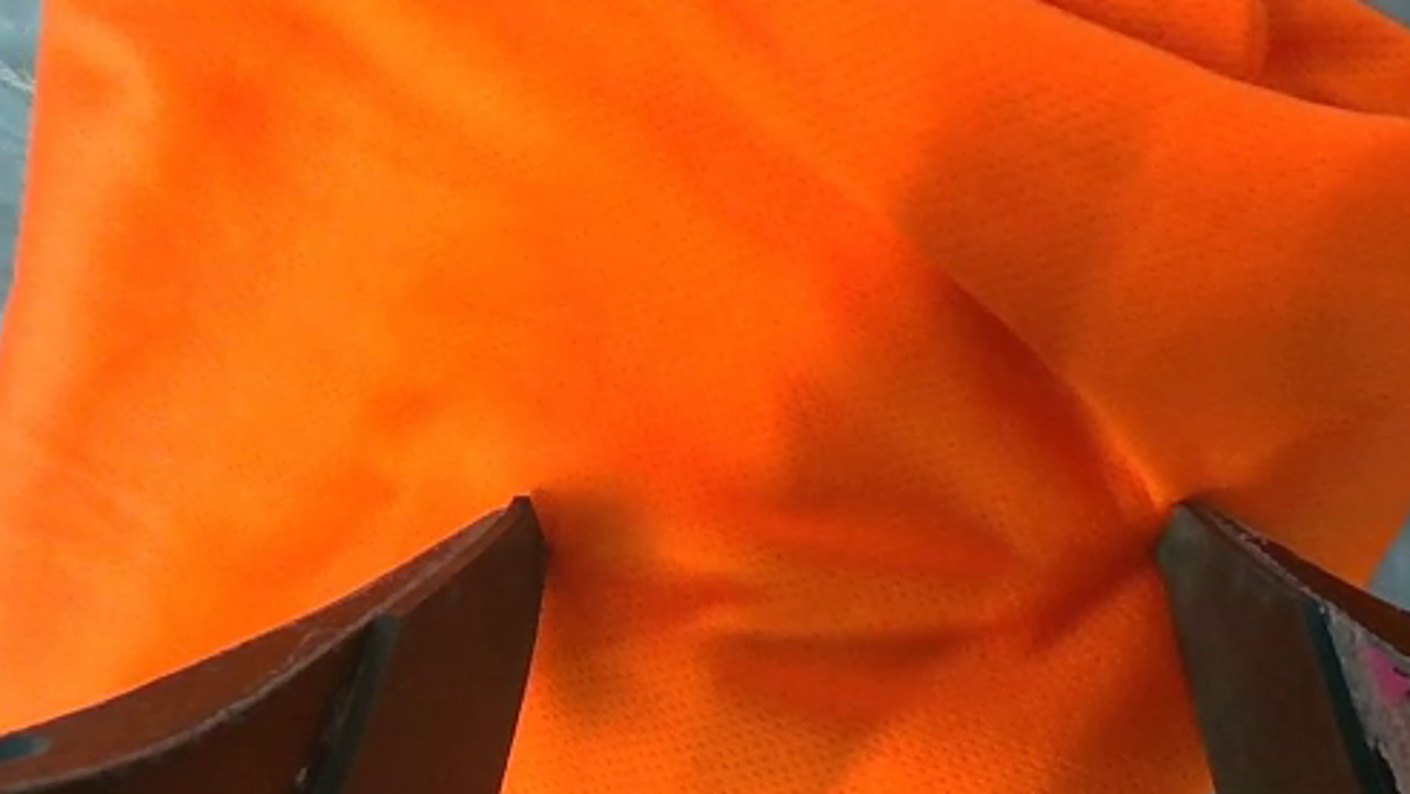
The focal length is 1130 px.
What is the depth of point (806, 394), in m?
0.143
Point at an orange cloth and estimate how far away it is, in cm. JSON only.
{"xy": [654, 107], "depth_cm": 14.6}
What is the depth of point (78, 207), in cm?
16.0
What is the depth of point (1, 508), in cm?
17.1
